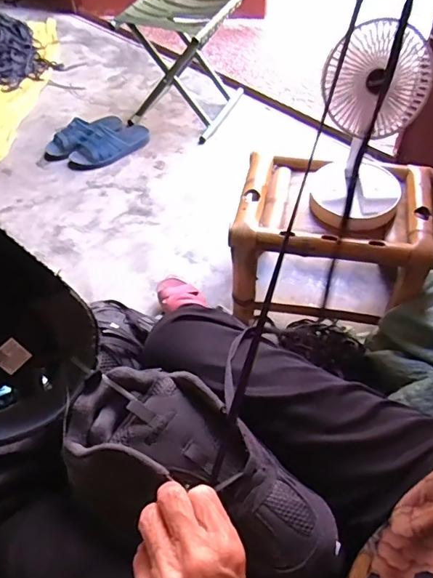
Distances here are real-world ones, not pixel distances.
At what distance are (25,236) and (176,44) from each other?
1.001 m

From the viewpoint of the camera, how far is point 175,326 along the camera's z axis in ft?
1.552

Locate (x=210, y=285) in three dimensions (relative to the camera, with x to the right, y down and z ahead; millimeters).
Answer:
(-13, -7, 1103)

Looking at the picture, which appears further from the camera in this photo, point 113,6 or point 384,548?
point 113,6

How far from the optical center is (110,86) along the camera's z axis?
169.2 cm

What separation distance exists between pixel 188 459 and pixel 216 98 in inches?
55.72

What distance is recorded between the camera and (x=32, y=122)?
155.7cm

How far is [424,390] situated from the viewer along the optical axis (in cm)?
73.9

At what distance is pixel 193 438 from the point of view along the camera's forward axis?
37.5cm

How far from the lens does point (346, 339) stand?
937 millimetres

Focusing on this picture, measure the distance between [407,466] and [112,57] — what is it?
73.10 inches

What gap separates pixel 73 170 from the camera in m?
1.378

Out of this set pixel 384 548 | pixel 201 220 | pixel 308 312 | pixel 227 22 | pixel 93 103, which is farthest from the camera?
pixel 227 22

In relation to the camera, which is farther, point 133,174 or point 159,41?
point 159,41

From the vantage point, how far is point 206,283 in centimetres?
111.1

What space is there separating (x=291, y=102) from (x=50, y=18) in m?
1.143

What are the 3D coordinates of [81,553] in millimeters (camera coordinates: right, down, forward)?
(-107, 209, 362)

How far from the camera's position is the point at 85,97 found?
1672 millimetres

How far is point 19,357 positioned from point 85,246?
799 mm

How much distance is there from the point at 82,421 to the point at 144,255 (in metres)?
0.800

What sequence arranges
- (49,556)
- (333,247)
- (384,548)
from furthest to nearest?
(333,247) → (49,556) → (384,548)

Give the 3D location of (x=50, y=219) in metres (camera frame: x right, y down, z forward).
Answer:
(-0.448, -0.186, 1.308)
